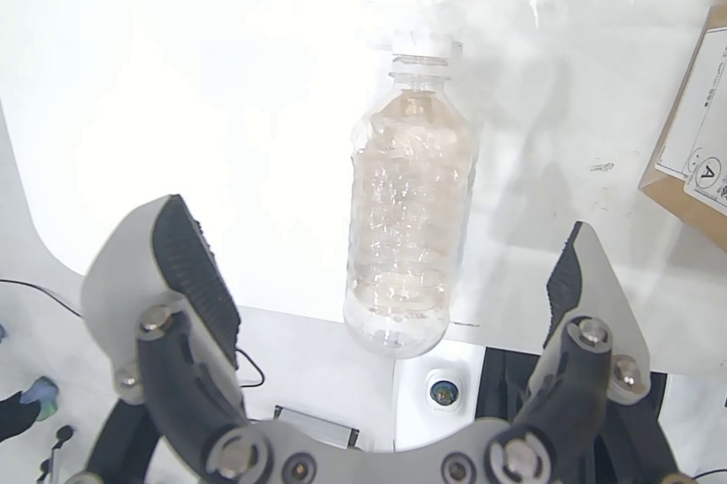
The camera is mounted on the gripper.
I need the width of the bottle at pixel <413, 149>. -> around 65 millimetres
